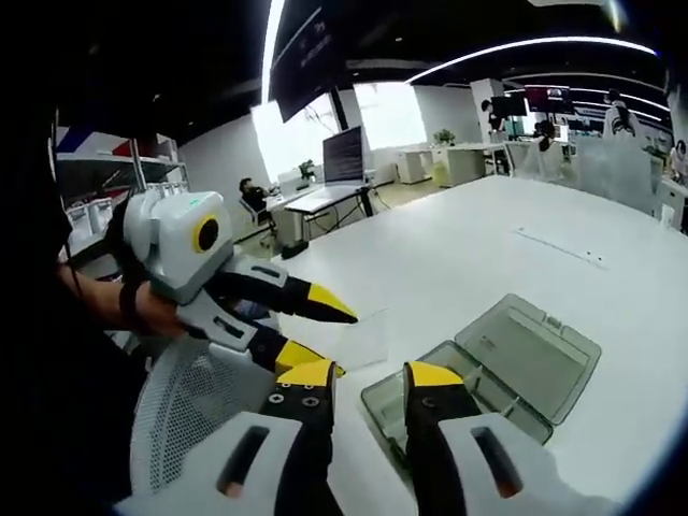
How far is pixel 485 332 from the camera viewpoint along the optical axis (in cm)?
23.7

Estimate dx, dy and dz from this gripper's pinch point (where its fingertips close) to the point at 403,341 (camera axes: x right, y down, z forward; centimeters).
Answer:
(4.9, 5.7, 18.0)

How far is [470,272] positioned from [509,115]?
4109 mm

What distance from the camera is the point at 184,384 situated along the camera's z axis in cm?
15.9

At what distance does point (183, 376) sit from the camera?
16.3 cm

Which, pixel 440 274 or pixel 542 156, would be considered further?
pixel 542 156

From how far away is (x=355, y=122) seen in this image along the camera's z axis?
425.3cm

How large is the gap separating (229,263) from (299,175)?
2.75 metres

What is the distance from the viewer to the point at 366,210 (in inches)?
42.90

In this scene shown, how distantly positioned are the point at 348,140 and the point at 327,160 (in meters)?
0.22

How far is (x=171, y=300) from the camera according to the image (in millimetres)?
125

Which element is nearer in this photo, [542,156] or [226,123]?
[542,156]

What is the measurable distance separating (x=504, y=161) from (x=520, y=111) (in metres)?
1.07

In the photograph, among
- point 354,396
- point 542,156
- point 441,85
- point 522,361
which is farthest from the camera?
point 441,85

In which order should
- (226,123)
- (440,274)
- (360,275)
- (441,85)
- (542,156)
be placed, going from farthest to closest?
(441,85), (226,123), (542,156), (360,275), (440,274)

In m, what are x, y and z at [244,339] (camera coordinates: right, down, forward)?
(-0.078, 0.051, 0.132)

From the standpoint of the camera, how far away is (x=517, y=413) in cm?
14.1

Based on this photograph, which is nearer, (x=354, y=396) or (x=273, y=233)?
(x=354, y=396)

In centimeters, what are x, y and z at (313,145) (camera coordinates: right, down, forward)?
(-97.6, -236.6, 409.7)

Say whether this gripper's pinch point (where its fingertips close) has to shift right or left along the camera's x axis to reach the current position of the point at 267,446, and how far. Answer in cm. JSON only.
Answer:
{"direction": "left", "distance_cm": 3.9}

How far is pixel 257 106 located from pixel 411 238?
4.72m

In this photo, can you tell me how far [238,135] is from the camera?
3.52m

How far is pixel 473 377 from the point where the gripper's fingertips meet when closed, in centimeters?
12.9

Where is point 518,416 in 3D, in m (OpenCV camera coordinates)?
(0.149, 0.147, 0.139)

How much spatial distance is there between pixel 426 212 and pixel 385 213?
0.16m

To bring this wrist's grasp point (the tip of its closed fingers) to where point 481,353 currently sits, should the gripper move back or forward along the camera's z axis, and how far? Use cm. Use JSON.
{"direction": "forward", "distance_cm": 8.7}

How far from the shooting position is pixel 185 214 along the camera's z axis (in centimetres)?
10.8
